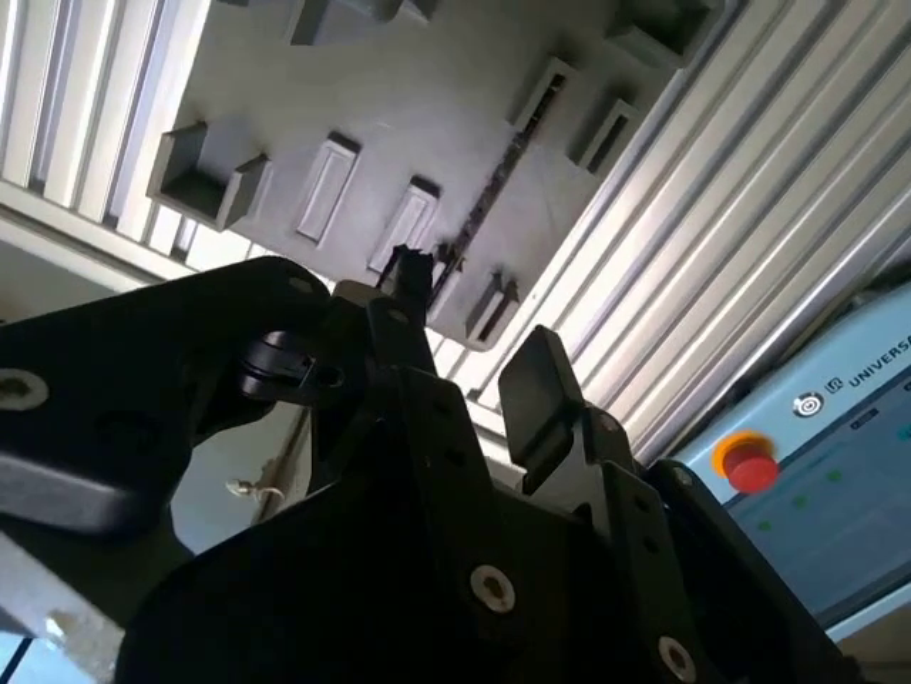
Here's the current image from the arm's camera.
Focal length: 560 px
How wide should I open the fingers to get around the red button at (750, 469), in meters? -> Probably around 0.027 meters.
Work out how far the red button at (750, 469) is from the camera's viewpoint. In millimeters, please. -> Close to 330 millimeters.
